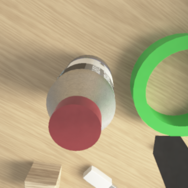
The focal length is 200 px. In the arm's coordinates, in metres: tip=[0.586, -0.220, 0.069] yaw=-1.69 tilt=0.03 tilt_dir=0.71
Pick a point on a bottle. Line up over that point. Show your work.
Bottle: pixel (81, 103)
Where the gripper would land: (78, 119)
Error right in the image ≈ 0.001 m
Error up in the image ≈ 0.009 m
Image right, in the arm's axes = (cos(yaw), sin(yaw)) = (cos(-1.69), sin(-1.69)) = (-0.119, -0.993)
Image up, in the arm's axes = (-sin(yaw), cos(yaw)) = (0.993, -0.119)
Move = error right × image right + error up × image up = 0.001 × (-0.119, -0.993) + 0.009 × (0.993, -0.119) = (0.009, -0.002) m
Target = tip + move = (0.586, -0.220) + (0.009, -0.002) = (0.595, -0.222) m
Distance to move = √(0.009² + (-0.002)²) = 0.009 m
Lined up before moving (within 0.02 m)? 0.009 < 0.02, so yes
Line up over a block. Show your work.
Block: pixel (43, 176)
Where the gripper would land: (78, 119)
Error right in the image ≈ -0.049 m
Error up in the image ≈ -0.115 m
Image right, in the arm's axes = (cos(yaw), sin(yaw)) = (cos(-1.69), sin(-1.69)) = (-0.119, -0.993)
Image up, in the arm's axes = (-sin(yaw), cos(yaw)) = (0.993, -0.119)
Move = error right × image right + error up × image up = -0.049 × (-0.119, -0.993) + (-0.115) × (0.993, -0.119) = (-0.108, 0.062) m
Target = tip + move = (0.586, -0.220) + (-0.108, 0.062) = (0.478, -0.158) m
Distance to move = √((-0.108)² + 0.062²) = 0.125 m
Lined up before moving (within 0.02 m)? 0.125 ≥ 0.02, so no
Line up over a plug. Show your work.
Plug: pixel (98, 178)
Where the gripper would land: (78, 119)
Error right in the image ≈ 0.012 m
Error up in the image ≈ -0.126 m
Image right, in the arm's axes = (cos(yaw), sin(yaw)) = (cos(-1.69), sin(-1.69)) = (-0.119, -0.993)
Image up, in the arm's axes = (-sin(yaw), cos(yaw)) = (0.993, -0.119)
Move = error right × image right + error up × image up = 0.012 × (-0.119, -0.993) + (-0.126) × (0.993, -0.119) = (-0.127, 0.003) m
Target = tip + move = (0.586, -0.220) + (-0.127, 0.003) = (0.459, -0.217) m
Distance to move = √((-0.127)² + 0.003²) = 0.127 m
Lined up before moving (within 0.02 m)? 0.127 ≥ 0.02, so no
